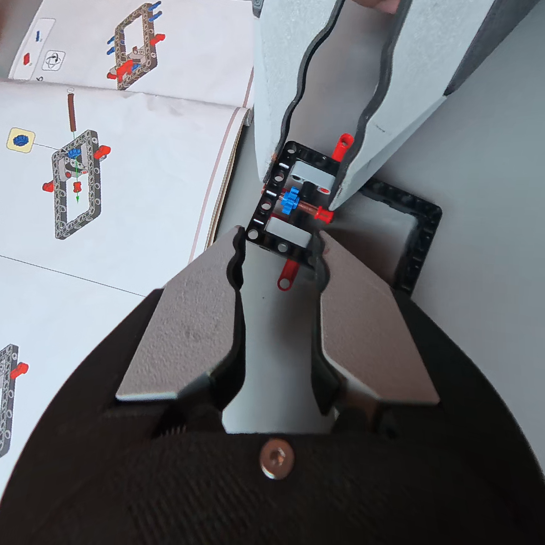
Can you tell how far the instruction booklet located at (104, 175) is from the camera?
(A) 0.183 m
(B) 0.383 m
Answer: (A)
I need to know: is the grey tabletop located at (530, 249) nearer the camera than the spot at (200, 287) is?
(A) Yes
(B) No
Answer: (B)
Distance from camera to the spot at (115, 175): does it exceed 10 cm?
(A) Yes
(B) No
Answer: (A)
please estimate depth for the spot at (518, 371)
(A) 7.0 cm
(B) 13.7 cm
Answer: (B)
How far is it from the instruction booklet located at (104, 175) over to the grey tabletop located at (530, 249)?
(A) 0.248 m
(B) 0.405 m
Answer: (A)
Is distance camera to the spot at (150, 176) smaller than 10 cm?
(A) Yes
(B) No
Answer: (B)
